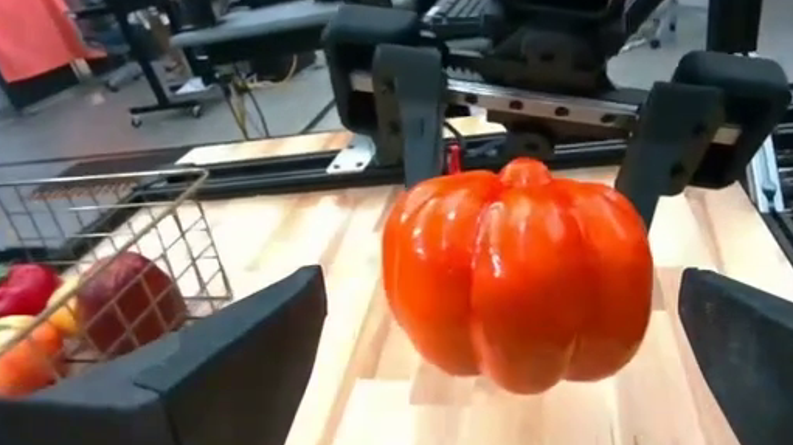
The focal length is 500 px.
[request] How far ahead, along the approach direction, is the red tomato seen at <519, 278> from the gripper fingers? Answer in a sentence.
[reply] Along the gripper's pointing direction, the red tomato seen at <519, 278> lies ahead of the fingertips by 10 millimeters.
